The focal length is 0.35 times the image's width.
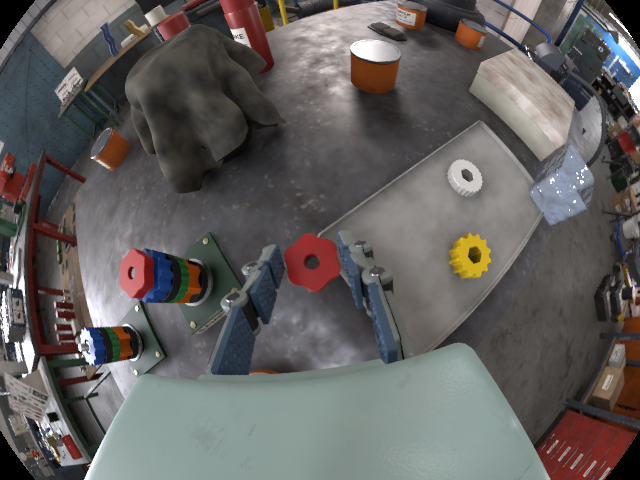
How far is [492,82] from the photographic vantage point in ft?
0.896

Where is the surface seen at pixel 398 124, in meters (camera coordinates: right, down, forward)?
(0.132, -0.195, 0.328)

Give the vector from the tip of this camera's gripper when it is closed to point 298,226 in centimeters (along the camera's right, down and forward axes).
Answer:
(-2.1, -3.5, 13.1)

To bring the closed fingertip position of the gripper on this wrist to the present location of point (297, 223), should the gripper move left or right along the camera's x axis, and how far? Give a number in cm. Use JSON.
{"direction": "left", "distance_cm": 2.2}

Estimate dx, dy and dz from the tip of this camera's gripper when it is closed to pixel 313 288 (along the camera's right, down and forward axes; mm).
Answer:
(3, 23, 13)

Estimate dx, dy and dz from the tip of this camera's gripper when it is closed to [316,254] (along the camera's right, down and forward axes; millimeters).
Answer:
(5, -4, 19)

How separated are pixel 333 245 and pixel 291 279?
4.5 cm

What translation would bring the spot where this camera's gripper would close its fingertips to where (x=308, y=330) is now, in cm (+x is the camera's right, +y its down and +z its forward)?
(-0.6, 9.8, 9.8)

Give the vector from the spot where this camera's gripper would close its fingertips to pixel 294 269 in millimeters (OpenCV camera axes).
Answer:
(-13, 8, 18)

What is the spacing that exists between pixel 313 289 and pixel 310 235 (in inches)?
1.81

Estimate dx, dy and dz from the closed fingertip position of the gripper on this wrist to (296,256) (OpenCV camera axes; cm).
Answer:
(-1.2, -0.3, 2.0)

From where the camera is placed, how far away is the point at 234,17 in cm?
24.5

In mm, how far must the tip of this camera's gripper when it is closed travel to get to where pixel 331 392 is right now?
133

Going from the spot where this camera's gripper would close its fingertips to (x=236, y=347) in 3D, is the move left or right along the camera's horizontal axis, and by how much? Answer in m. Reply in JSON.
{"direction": "left", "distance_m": 0.029}

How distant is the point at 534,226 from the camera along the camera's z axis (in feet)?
0.839

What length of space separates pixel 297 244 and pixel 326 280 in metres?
0.040

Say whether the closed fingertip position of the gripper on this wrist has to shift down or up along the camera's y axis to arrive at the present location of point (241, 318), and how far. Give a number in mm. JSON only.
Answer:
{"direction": "down", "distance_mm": 23}

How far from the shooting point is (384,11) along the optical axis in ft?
1.530

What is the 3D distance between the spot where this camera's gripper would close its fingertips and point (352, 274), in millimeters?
59

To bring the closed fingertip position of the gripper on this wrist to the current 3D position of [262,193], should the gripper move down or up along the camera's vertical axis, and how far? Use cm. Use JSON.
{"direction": "up", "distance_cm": 8.5}
